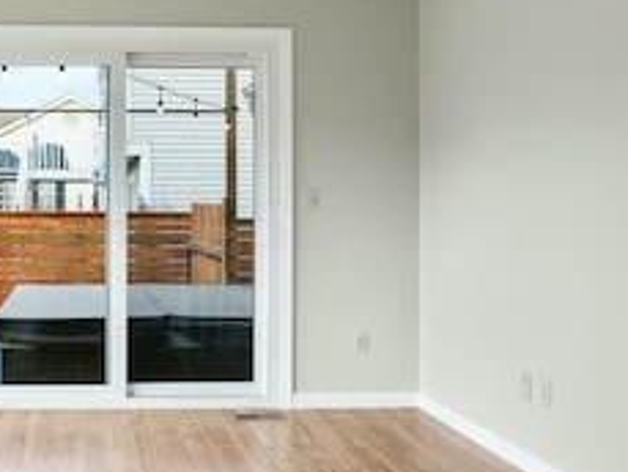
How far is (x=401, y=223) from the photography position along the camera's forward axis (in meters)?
5.03

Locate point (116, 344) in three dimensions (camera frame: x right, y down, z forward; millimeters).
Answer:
(-1152, 634, 4661)

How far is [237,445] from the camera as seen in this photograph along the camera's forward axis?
4.07m

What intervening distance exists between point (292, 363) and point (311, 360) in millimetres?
115

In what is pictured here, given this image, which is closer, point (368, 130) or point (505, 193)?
point (505, 193)

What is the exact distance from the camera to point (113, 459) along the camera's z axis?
3.68 m

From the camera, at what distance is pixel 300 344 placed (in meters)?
4.88

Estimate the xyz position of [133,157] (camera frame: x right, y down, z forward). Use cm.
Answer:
(-106, -45, 466)

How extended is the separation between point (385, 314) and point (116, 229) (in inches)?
64.4

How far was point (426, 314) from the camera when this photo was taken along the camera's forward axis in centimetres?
498

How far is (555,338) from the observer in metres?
3.78

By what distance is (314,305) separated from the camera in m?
4.89

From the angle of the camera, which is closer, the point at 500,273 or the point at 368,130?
the point at 500,273

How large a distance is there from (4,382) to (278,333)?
1628 mm

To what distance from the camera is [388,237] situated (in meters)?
5.01

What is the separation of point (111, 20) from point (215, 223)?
4.32ft

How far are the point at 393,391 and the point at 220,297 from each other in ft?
3.71

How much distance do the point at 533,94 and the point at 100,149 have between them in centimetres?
226

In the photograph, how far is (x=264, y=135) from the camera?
16.0 ft

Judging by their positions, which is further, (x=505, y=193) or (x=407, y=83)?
(x=407, y=83)

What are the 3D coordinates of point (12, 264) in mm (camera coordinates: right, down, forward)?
(-1732, 170, 4482)
